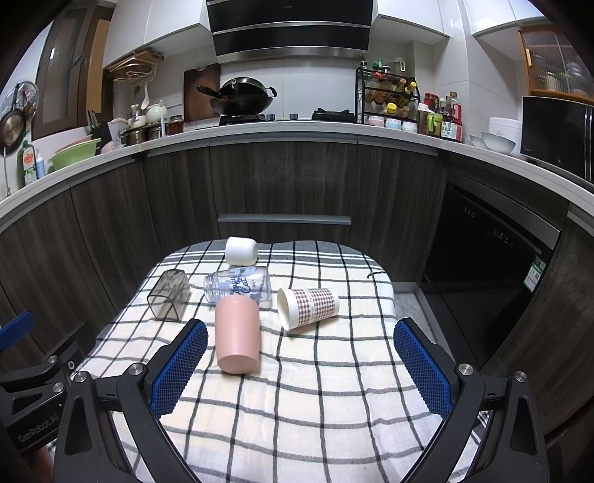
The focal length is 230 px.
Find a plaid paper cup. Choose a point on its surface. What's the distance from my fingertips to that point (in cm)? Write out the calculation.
Where the fingertips would meet: at (302, 319), depth ≈ 12.9 cm
Plaid paper cup: at (308, 309), depth ≈ 35.9 cm
Ahead = object depth - fingertip depth = 35.9 - 12.9 = 23.0 cm
Right of the fingertips ≈ 1.1 cm
Down from the fingertips ≈ 4.8 cm
Distance = sqrt(ahead^2 + right^2 + down^2) = sqrt(23.0^2 + 1.1^2 + 4.8^2) = 23.5 cm
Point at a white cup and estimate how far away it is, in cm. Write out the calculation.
Position in the image: (242, 251)
Edge pixels: (225, 251), (257, 252)
Apparent span = sqrt((257 - 225)^2 + (252 - 251)^2) = 32 px
True span ≈ 7.6 cm
Distance from the camera = focal length * true span / apparent span = 230 * 7.6 / 32 = 54.6 cm
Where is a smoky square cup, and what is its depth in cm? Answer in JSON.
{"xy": [169, 294], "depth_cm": 35.7}
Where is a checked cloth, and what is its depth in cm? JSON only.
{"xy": [334, 401], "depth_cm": 26.5}
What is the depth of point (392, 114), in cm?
98.2
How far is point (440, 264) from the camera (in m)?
0.87
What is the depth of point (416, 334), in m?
0.09
